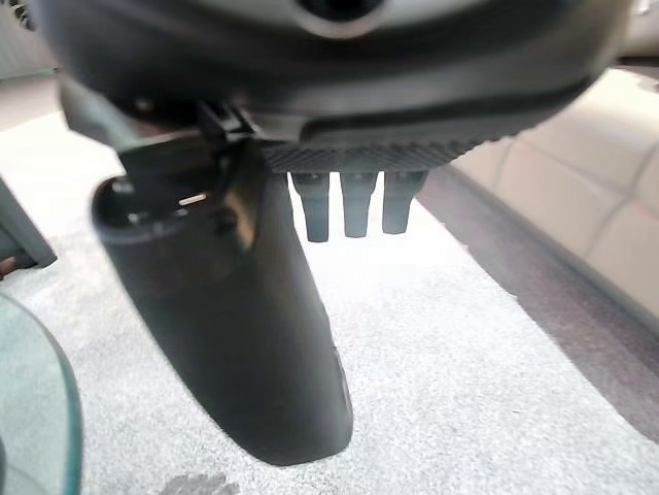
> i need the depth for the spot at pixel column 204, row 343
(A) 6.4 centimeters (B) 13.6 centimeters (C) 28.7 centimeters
A
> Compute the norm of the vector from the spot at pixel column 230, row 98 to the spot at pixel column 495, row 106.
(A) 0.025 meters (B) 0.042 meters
B
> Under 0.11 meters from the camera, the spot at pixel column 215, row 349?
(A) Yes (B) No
A
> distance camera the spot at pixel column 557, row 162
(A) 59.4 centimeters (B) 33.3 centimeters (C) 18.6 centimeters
A
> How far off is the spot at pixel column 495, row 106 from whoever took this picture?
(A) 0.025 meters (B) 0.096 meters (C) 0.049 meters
C
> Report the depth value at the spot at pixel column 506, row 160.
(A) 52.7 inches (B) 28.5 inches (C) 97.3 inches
B
